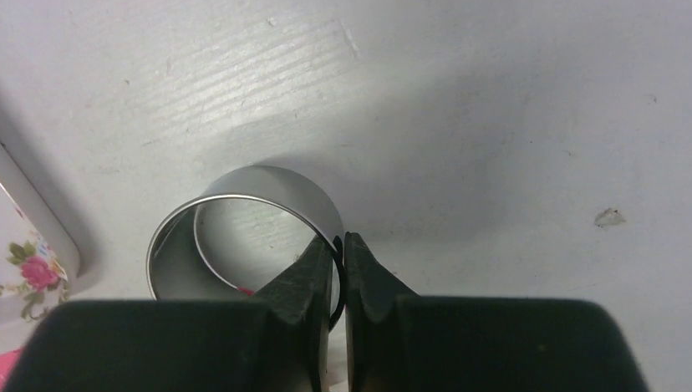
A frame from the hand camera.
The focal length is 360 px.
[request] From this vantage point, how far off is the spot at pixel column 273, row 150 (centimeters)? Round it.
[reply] Somewhere near 14 cm.
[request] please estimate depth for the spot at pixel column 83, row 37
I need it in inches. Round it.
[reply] About 5 in.
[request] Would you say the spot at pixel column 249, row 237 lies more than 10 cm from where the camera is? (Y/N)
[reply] Y
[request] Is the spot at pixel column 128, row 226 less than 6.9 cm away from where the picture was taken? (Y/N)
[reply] N
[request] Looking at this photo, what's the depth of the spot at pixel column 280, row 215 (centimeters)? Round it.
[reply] Estimated at 16 cm.
